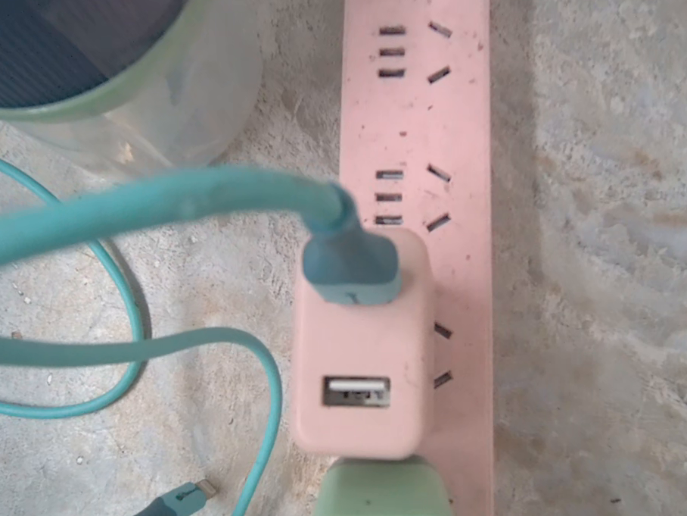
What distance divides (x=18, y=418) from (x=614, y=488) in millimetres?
202

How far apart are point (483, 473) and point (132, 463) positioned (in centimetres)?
11.6

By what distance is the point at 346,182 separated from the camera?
152 millimetres

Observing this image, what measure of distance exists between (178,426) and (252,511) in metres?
0.036

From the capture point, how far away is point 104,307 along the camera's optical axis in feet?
0.609

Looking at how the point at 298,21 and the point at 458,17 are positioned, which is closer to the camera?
the point at 458,17

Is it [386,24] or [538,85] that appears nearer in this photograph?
[386,24]

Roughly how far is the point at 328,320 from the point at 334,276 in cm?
1.3

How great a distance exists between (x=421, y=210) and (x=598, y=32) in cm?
10.2

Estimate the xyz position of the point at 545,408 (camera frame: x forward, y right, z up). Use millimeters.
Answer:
(161, 67, -47)

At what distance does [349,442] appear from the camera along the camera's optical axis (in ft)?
0.303

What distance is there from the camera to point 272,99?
193 millimetres

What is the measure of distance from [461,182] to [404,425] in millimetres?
79

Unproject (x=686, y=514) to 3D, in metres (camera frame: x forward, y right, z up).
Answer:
(0.148, 0.110, -0.076)

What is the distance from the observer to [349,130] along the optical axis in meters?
0.156

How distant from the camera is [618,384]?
0.159 m

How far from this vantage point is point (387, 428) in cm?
9.2

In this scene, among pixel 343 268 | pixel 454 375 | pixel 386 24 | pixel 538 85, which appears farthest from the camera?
pixel 538 85

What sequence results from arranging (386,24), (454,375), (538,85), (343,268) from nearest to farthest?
(343,268) < (454,375) < (386,24) < (538,85)

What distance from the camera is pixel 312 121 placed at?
189 mm

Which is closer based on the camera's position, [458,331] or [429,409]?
[429,409]

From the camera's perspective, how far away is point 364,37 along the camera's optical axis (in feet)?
0.528

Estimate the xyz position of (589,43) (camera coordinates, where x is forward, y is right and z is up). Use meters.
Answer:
(0.185, 0.090, 0.072)
